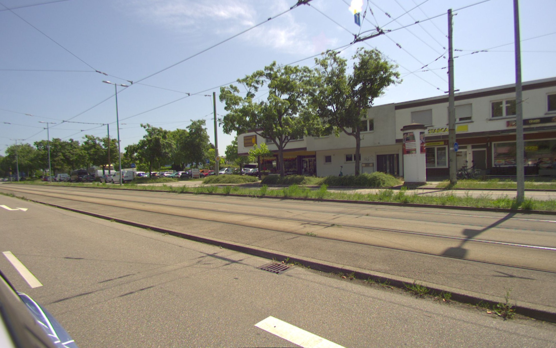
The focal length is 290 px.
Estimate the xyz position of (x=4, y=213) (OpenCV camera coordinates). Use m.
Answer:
(-11.65, 1.71, 12.48)

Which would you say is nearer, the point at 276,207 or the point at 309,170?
the point at 276,207

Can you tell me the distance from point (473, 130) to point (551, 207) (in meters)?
18.0

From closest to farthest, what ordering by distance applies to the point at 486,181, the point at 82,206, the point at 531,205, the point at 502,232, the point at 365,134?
the point at 502,232 < the point at 531,205 < the point at 82,206 < the point at 486,181 < the point at 365,134

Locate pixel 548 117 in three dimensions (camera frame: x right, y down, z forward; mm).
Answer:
(19184, -3792, 20143)

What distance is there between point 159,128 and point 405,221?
46.4 meters

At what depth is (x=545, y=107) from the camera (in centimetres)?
2033

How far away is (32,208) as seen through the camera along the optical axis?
14833 millimetres

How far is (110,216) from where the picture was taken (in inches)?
413

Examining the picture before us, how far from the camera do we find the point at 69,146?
71.2 m

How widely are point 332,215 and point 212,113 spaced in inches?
1117

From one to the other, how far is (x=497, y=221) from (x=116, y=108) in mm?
31061

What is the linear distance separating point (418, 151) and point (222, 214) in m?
15.1

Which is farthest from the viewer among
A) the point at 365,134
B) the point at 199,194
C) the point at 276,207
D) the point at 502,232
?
the point at 365,134

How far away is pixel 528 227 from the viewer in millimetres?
6312

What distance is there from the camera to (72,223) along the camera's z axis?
31.3ft

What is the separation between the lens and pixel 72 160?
63.0 meters

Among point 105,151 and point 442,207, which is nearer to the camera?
point 442,207

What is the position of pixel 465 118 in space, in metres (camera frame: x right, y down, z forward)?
(18.45, -5.07, 27.83)

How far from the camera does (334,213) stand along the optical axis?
931 centimetres

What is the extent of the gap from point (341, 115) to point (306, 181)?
6.44m

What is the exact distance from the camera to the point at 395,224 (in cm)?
721

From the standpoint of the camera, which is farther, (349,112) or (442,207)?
(349,112)
